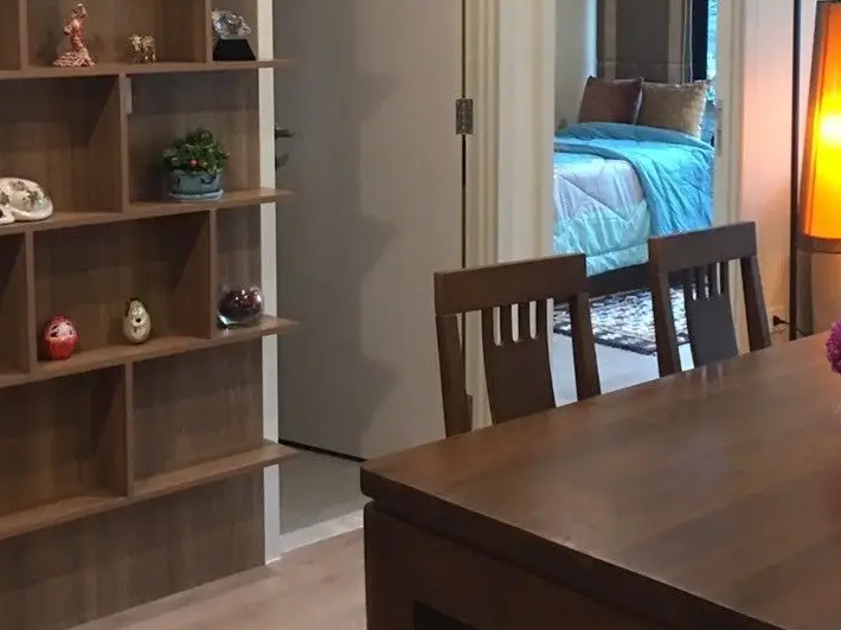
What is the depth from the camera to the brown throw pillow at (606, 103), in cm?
737.1
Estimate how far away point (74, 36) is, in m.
2.965
